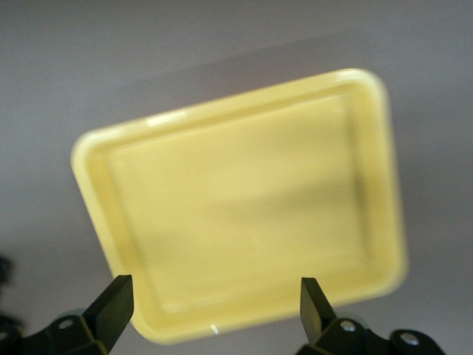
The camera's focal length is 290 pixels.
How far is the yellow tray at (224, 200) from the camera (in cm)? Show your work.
Physical size ≈ 26.7 cm
Edge pixels: (221, 99), (273, 320)
Size in pixels = sqrt((273 - 221)^2 + (320 - 99)^2) = 227 px
Distance from the camera = focal length * physical size / size in pixels = 290 * 26.7 / 227 = 34.1 cm
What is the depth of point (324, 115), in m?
0.33
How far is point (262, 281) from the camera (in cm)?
37.1
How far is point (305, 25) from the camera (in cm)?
30.6
